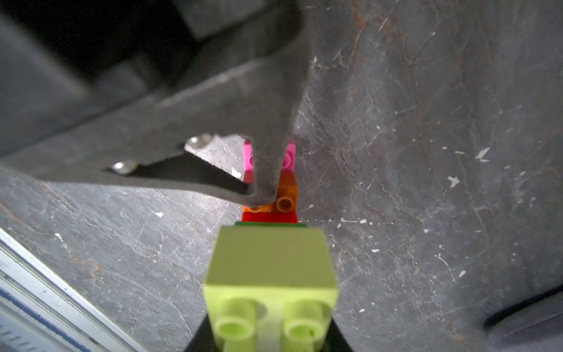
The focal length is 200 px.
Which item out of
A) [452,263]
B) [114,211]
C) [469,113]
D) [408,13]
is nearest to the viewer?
[408,13]

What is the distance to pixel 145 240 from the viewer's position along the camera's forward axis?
17.0 cm

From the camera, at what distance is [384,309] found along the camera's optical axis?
0.223 m

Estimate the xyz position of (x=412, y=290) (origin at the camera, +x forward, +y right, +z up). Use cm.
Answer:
(21.0, 15.1, -11.3)

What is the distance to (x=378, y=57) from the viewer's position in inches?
4.56

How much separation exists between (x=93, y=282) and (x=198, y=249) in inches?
4.47

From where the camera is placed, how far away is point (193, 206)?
0.157 m

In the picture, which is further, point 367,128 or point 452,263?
point 452,263

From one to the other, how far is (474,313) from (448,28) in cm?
29.4

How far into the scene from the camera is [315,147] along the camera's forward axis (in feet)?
0.456

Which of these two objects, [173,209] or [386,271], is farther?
[386,271]

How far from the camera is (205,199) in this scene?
6.08 inches

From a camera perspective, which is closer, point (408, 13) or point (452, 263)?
point (408, 13)

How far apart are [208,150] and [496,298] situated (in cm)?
33.9

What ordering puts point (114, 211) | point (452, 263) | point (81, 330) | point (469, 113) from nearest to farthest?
point (469, 113) → point (114, 211) → point (452, 263) → point (81, 330)

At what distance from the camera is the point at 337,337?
6.5cm

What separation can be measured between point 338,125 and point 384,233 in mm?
106

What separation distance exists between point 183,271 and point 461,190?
0.817 feet

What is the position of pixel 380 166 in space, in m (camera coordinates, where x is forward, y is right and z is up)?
(0.146, 0.081, 0.007)

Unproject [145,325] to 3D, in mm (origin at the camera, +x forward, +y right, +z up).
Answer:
(223, -143, -157)

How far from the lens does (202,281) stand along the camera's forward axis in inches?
7.63

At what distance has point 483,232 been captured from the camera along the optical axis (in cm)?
17.7

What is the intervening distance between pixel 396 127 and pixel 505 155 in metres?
0.090
